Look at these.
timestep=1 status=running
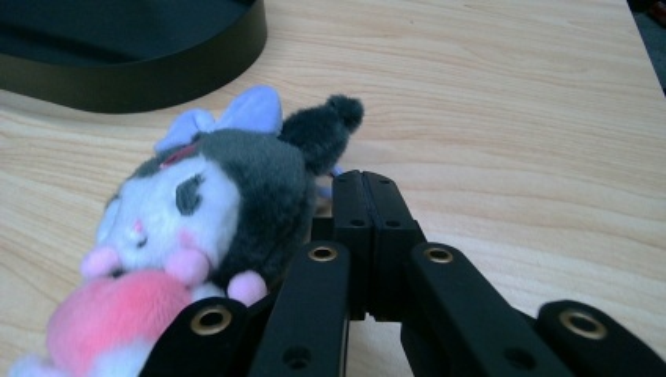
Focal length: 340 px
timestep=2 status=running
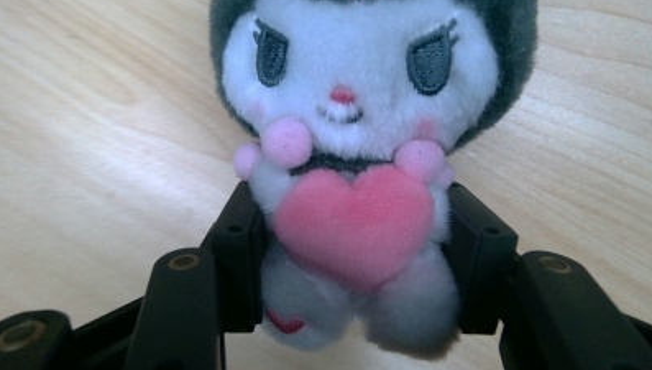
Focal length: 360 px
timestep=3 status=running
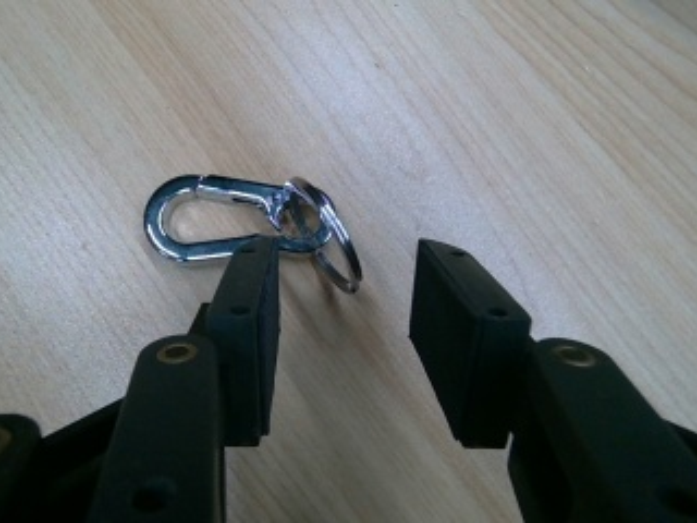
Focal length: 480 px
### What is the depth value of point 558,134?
5.5 in

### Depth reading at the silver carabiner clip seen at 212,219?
4.8 in

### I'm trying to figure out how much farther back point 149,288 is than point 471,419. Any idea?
1.4 in

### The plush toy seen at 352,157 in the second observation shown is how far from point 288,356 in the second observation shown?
4.3 in

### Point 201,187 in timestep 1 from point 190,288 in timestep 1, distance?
1.0 in

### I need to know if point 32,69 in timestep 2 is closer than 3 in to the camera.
No

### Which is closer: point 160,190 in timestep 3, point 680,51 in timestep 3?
Point 160,190 in timestep 3

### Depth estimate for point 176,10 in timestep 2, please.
5.6 in

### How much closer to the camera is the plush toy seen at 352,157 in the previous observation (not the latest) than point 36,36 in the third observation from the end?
6.0 in

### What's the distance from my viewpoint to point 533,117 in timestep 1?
7.4 in

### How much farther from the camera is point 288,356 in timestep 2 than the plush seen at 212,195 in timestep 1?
2.4 in

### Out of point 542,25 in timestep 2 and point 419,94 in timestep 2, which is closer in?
Point 419,94 in timestep 2

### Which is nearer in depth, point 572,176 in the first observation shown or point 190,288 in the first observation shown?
Point 190,288 in the first observation shown

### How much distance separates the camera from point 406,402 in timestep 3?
4.8 in

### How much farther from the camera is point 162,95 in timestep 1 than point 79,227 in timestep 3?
2.7 in

